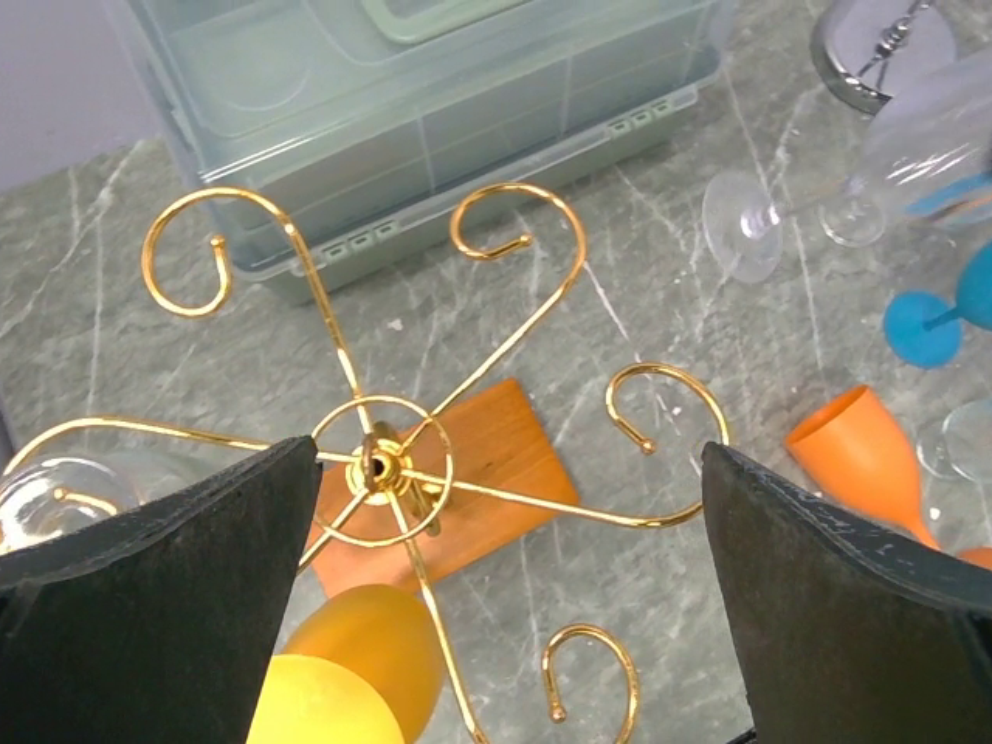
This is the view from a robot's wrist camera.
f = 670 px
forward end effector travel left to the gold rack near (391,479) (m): 0.05
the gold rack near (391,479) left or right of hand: left
